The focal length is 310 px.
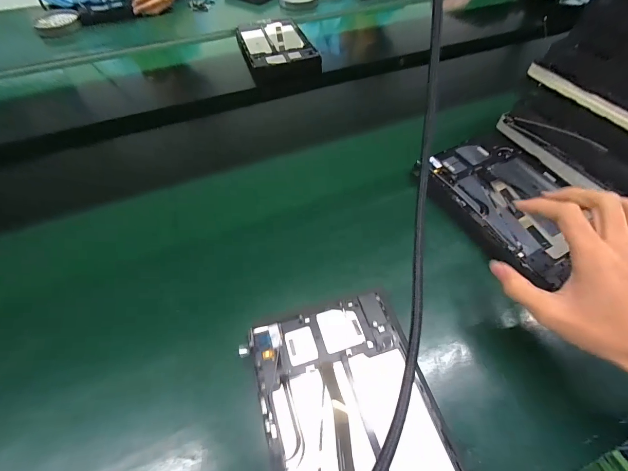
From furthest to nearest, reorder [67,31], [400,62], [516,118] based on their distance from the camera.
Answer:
1. [67,31]
2. [400,62]
3. [516,118]

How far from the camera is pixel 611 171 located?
1.310 feet

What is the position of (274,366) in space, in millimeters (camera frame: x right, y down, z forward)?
(-39, 130, 308)

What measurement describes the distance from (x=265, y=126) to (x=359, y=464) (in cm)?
96.5

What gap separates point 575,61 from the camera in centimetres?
38.8

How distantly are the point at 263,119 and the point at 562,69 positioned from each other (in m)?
0.798

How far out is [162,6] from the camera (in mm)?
854

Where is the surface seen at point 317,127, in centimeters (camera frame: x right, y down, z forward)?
(1.1, -36.8, 105.9)

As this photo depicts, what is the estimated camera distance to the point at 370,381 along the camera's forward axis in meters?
0.302

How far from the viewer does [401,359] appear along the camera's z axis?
0.314 m

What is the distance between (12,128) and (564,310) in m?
1.427

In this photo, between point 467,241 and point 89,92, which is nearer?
point 467,241

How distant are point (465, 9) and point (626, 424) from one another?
3.985 ft

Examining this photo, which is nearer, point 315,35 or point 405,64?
point 405,64

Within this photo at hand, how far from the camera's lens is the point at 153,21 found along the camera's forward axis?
87.7cm

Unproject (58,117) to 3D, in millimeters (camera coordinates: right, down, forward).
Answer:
(-1298, -599, 1574)

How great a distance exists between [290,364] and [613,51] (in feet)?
1.655

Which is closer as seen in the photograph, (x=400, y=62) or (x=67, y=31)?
(x=400, y=62)

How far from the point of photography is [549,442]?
29.3 centimetres

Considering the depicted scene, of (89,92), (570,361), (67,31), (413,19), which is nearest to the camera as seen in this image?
(570,361)

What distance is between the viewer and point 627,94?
36.1 centimetres

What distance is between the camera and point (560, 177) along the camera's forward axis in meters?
0.448
